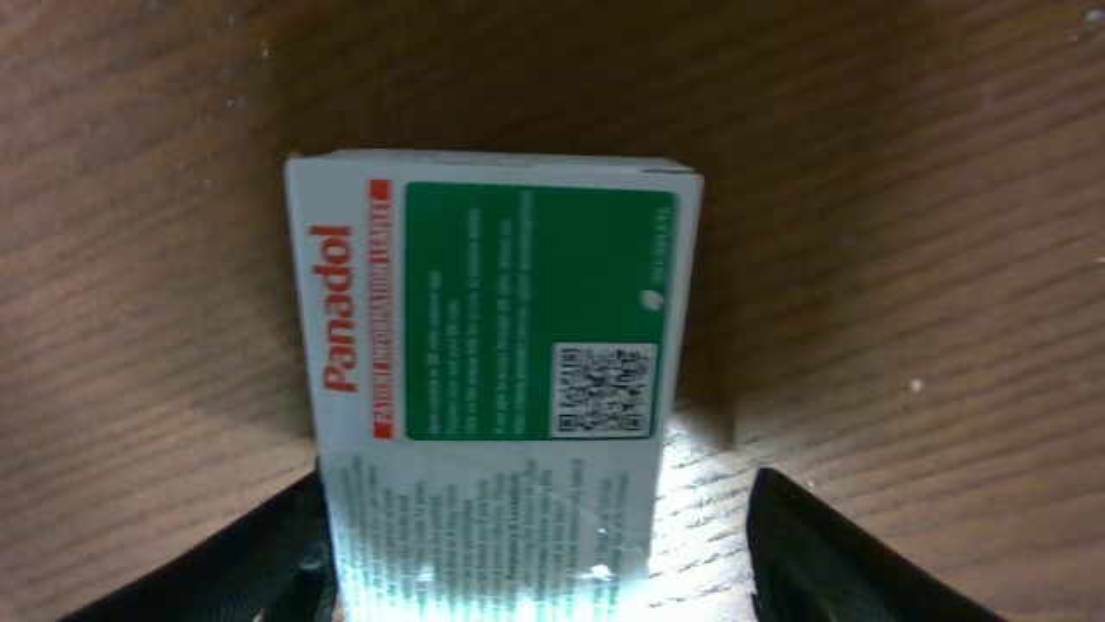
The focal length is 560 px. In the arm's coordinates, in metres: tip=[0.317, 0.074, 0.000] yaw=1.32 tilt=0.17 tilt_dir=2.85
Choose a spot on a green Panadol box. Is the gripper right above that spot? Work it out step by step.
Green Panadol box: at (492, 265)
Where the gripper would land: (546, 514)
Offset right in the image ~ -0.006 m
Offset up in the image ~ 0.045 m
Image right, in the arm's axes = (cos(yaw), sin(yaw)) = (cos(1.32), sin(1.32)) = (0.248, 0.969)
Image up, in the arm's axes = (-sin(yaw), cos(yaw)) = (-0.969, 0.248)
Move = offset right * image right + offset up * image up = -0.006 * (0.248, 0.969) + 0.045 * (-0.969, 0.248) = (-0.045, 0.005) m
Target = tip + move = (0.317, 0.074) + (-0.045, 0.005) = (0.272, 0.079) m
Distance to move = sqrt((-0.045)**2 + 0.005**2) = 0.045 m
Lined up (within 0.02 m)? 0.045 >= 0.02, so no
